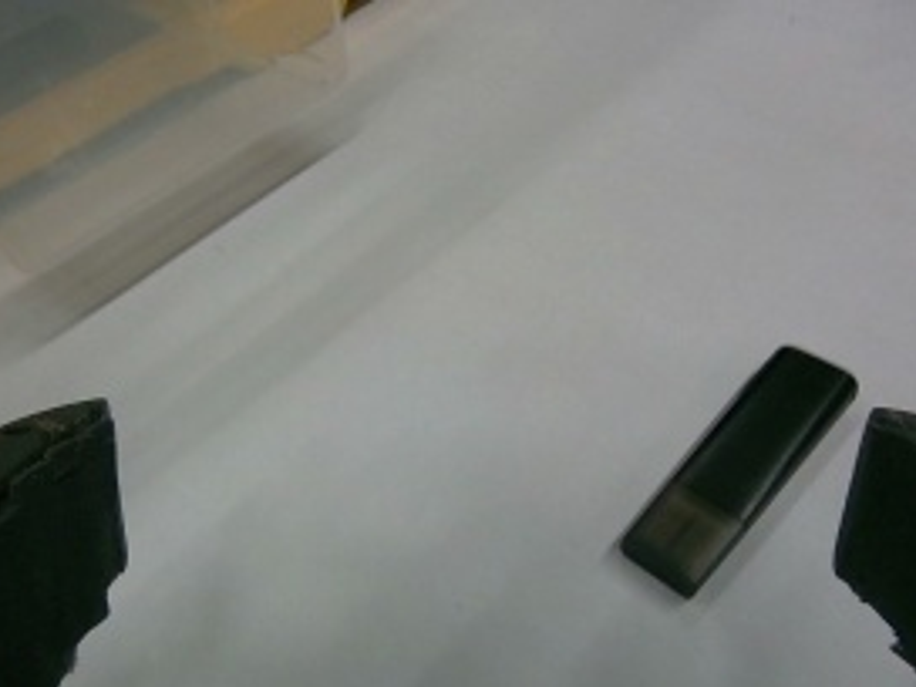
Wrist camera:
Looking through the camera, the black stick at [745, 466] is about 6 in away.
